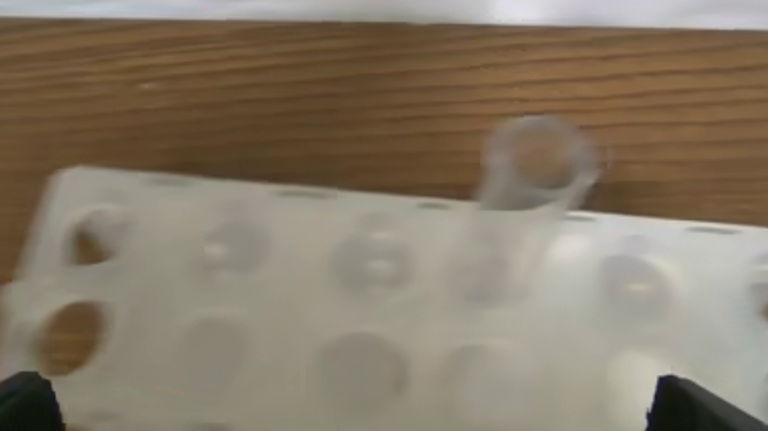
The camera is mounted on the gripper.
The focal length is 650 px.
Should the hand be moved left or right to match up with the white test tube rack at pixel [413, 338]?
From the hand's current position, the white test tube rack at pixel [413, 338] is to the right.
What's the remaining forward stroke to the white test tube rack at pixel [413, 338]? Measure in cm.
Along the tool axis, the white test tube rack at pixel [413, 338] sits beyond the tool tip by 3.7 cm.
